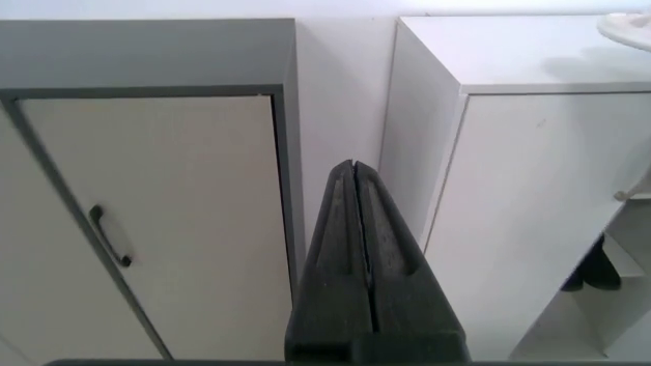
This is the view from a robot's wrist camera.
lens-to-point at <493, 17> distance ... 505 millimetres.
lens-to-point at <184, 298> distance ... 491 millimetres.
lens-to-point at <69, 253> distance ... 423 millimetres.
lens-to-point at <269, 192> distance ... 375 millimetres.
